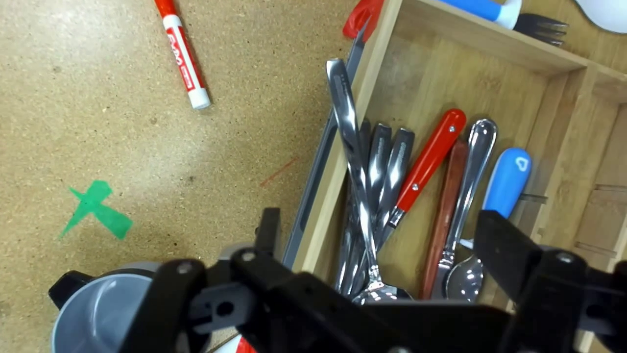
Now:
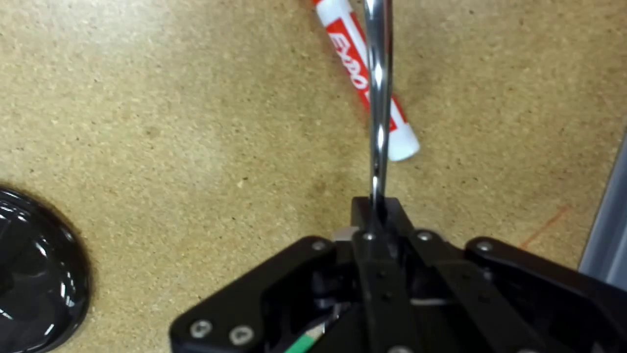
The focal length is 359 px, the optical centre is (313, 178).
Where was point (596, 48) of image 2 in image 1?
[312, 73]
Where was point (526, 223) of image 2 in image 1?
[272, 164]
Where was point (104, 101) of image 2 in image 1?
[31, 46]
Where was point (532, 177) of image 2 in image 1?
[277, 137]
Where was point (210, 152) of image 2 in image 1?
[90, 87]
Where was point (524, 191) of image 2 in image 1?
[273, 144]
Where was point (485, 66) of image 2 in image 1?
[253, 71]
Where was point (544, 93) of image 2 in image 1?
[285, 91]
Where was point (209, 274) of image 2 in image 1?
[72, 165]
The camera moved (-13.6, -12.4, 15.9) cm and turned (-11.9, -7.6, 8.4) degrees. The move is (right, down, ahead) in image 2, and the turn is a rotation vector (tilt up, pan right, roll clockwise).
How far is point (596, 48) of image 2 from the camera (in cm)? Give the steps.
Match in image 1: (312, 73)
Lens distortion: small
Corrected for the turn = (312, 73) rotated by (11.9, 7.6, -8.4) degrees = (339, -17)
Parallax in x = 339 - 596 = -257 px
Pixels from centre = 339 - 313 = 26 px
Depth = (focal length × move right - pixels from centre × move ahead) / parallax = (359 × (-13.6) - 26 × 15.9) / (-257) = (-4882.4 - 413.4) / (-257) = -5295.8 / (-257) = 20.6 cm
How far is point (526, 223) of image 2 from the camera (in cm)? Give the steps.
Match in image 1: (272, 164)
Lens distortion: small
Corrected for the turn = (272, 164) rotated by (11.9, 7.6, -8.4) degrees = (312, 91)
Parallax in x = 312 - 526 = -214 px
Pixels from centre = 312 - 313 = -1 px
Depth = (focal length × move right - pixels from centre × move ahead) / parallax = (359 × (-13.6) - (-1) × 15.9) / (-214) = (-4882.4 - (-15.9)) / (-214) = -4866.5 / (-214) = 22.7 cm
